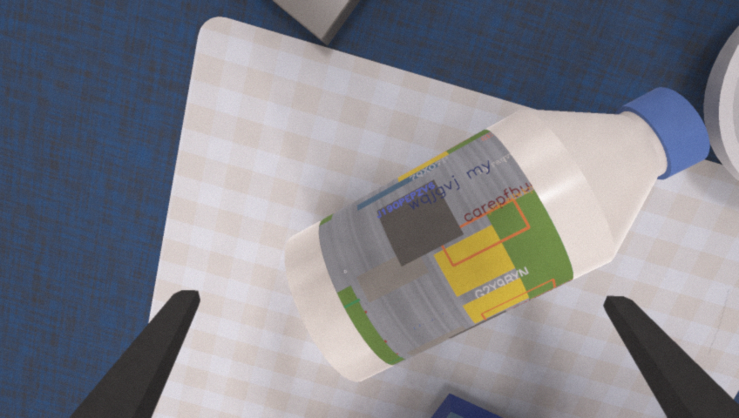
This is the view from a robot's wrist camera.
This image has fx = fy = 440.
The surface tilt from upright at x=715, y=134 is 8°.
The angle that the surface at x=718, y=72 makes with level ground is 80°.
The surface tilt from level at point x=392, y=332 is 14°.
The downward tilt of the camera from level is 75°.
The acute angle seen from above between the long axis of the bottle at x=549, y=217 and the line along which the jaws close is 31°.
